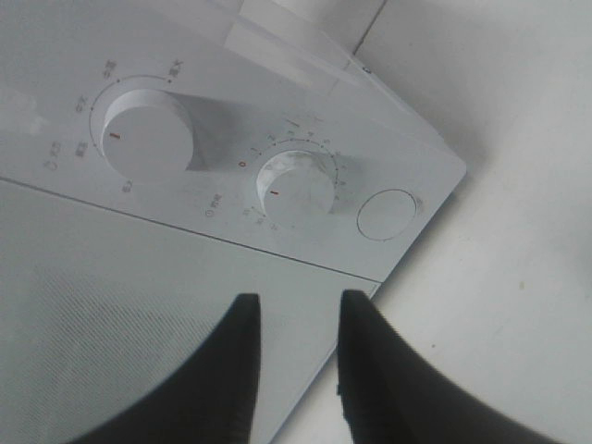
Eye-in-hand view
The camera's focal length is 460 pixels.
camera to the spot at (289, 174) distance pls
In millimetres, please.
Around 216 mm.
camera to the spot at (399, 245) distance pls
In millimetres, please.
Around 275 mm.
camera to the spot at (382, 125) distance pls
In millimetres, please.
Around 235 mm.
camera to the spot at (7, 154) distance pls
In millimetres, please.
Around 198 mm.
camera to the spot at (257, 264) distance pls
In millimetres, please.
Around 261 mm.
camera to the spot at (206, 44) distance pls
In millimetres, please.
Around 194 mm.
